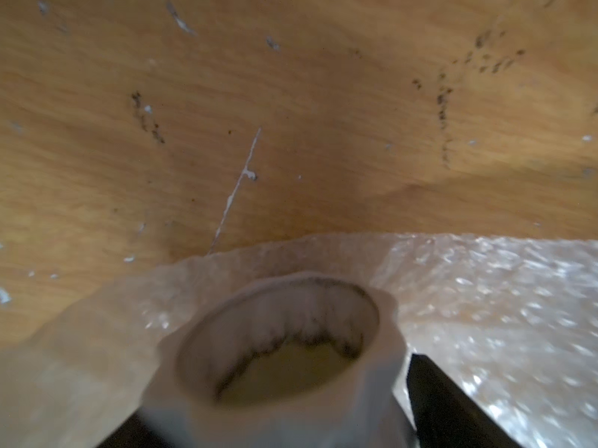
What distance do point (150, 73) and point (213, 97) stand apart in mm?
23

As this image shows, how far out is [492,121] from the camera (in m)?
0.106

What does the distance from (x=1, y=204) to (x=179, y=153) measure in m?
0.069

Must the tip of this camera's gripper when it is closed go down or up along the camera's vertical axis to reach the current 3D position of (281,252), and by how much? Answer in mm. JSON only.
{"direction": "up", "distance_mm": 39}

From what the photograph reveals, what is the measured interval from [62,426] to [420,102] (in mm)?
209

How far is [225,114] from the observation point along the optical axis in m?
0.095

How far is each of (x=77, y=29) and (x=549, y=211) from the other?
0.665 feet

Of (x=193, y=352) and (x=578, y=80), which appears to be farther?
(x=578, y=80)

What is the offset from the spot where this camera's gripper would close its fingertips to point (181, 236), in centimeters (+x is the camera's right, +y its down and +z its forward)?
(-4.8, -4.6, 0.8)

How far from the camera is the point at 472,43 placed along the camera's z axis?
99 mm

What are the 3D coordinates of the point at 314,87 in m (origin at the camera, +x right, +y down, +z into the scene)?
(0.006, -0.049, 0.096)

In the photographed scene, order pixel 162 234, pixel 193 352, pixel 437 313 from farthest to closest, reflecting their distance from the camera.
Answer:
1. pixel 437 313
2. pixel 162 234
3. pixel 193 352

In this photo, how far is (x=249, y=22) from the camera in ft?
0.293

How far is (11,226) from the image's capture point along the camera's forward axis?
96 mm

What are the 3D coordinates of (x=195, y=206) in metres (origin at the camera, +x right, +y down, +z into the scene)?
(-0.042, -0.007, 0.101)

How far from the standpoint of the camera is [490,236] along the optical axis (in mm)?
117

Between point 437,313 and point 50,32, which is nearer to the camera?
point 50,32

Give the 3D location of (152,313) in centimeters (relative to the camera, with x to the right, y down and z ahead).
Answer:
(-6.3, 3.6, 10.8)

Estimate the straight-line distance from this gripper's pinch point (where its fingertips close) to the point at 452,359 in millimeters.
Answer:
88

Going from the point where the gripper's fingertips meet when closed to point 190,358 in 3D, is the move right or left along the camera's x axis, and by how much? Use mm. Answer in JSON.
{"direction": "left", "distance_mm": 34}

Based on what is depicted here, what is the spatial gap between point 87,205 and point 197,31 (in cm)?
7.4

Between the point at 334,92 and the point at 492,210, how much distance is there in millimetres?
87

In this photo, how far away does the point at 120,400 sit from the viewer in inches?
4.57

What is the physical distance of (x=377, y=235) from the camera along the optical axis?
0.111 metres

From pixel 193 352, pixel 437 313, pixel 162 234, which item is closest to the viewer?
pixel 193 352

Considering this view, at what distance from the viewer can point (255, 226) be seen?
0.345ft
